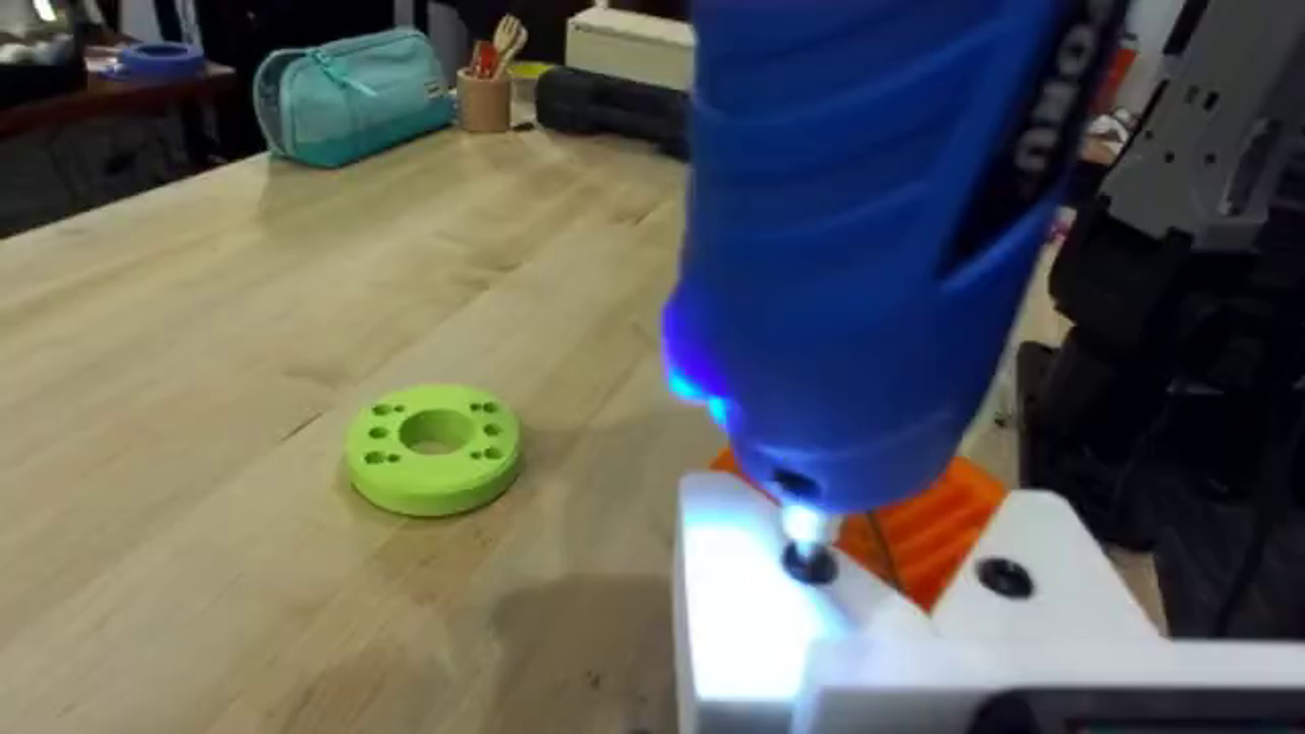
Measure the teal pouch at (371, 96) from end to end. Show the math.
Real size ~ 20.7 cm
Opposite edges: (258, 117), (447, 83)
Size in the image = sqrt((447 - 258)**2 + (117 - 83)**2) = 192 px
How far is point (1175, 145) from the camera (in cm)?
36.7
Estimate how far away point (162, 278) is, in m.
0.52
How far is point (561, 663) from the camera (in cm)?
31.1
